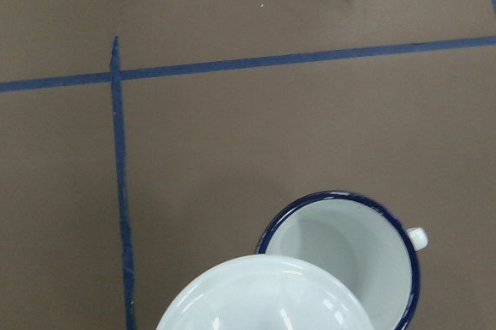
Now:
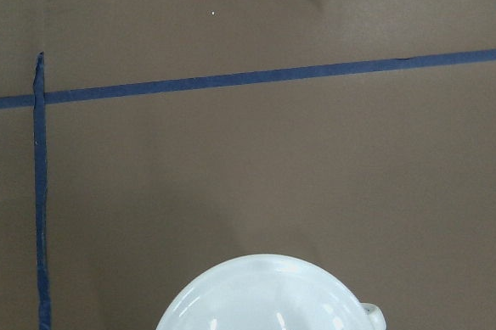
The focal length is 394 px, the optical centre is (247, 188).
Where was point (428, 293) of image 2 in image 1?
[449, 230]
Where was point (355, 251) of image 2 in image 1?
[389, 198]
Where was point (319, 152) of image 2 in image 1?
[355, 118]
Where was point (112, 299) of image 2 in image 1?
[187, 244]
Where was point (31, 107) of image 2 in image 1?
[108, 82]
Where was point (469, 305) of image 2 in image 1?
[482, 239]
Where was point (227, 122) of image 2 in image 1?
[277, 95]
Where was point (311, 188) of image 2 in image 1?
[350, 148]
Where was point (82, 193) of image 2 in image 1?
[157, 155]
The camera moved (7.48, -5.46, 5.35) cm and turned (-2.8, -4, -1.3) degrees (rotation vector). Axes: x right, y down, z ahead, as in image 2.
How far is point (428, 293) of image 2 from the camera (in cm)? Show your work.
Match in image 1: (449, 230)
Lens distortion: small
Without the rotation = (449, 230) rotated by (2.8, 4, 1.3) degrees = (483, 217)
Disparity in y = 217 − 293 = -76 px
Pixels from centre = 217 − 188 = 29 px
Depth = (focal length × move down − pixels from centre × move ahead) ÷ disparity = (394 × (-5.46) − 29 × 5.35) ÷ (-76) = (-2151.24 − 155.15) ÷ (-76) = -2306.39 ÷ (-76) = 30.3 cm
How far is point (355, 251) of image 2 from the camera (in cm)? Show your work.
Match in image 1: (389, 198)
Lens distortion: small
Without the rotation = (389, 198) rotated by (2.8, 4, 1.3) degrees = (421, 182)
Disparity in y = 182 − 251 = -69 px
Pixels from centre = 182 − 188 = -6 px
Depth = (focal length × move down − pixels from centre × move ahead) ÷ disparity = (394 × (-5.46) − (-6) × 5.35) ÷ (-69) = (-2151.24 − (-32.1)) ÷ (-69) = -2119.14 ÷ (-69) = 30.7 cm
